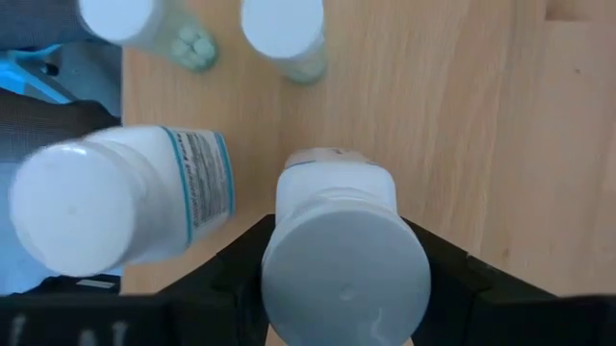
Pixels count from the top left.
Tell me the actual length of the white bottle located at [120, 193]. Give it in cm.
A ruler laid along the white bottle located at [120, 193] would read about 8.2 cm.

How far is the small white-capped bottle located at [152, 25] away from the white bottle located at [120, 193]? Give it in cm.
The white bottle located at [120, 193] lies at a distance from the small white-capped bottle located at [152, 25] of about 5.9 cm.

Width of the white bottle located at [120, 193] please. Give it in cm.
Side to side, the width of the white bottle located at [120, 193] is about 4.4 cm.

